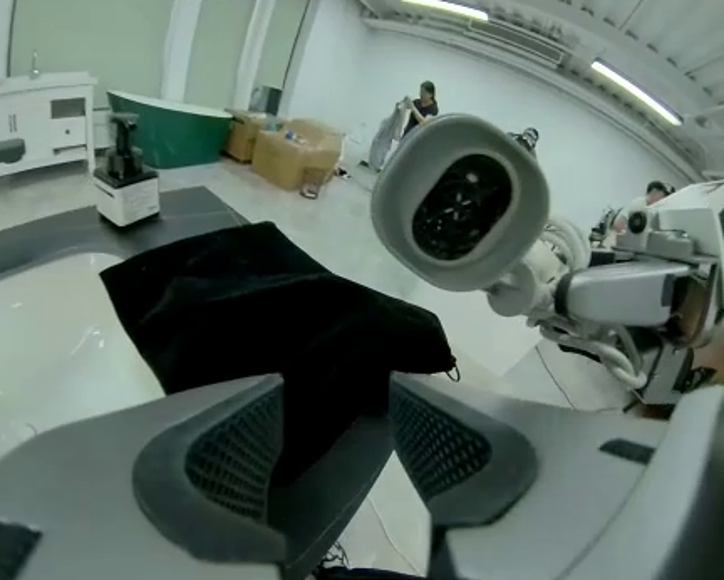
How much distance separates the camera from point x=461, y=297? Use meters. Use a full sentence.
=> The distance from the camera to point x=461, y=297 is 1.44 metres.
Could you estimate how far point x=319, y=81 is from the camera? Use meters. Use a full sentence.
=> From where the picture was taken, point x=319, y=81 is about 3.06 metres away.
Find the difference in distance from the camera, point x=429, y=67 versus point x=520, y=386. Use meters. Use a full sentence.
=> Compared with point x=520, y=386, point x=429, y=67 is farther from the lens by 1.48 metres.
what is distance of point x=228, y=98 to the camera
Use meters. Use a full sentence.
=> The depth at point x=228, y=98 is 2.36 metres.
